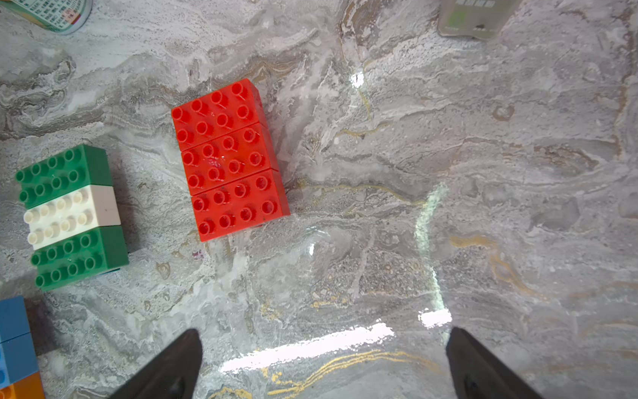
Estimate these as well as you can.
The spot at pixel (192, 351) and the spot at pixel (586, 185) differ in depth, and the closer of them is the spot at pixel (192, 351).
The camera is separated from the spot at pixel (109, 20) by 10 inches.
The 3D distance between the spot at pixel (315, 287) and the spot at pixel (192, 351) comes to 5 inches.
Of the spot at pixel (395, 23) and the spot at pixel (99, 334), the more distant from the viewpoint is the spot at pixel (99, 334).
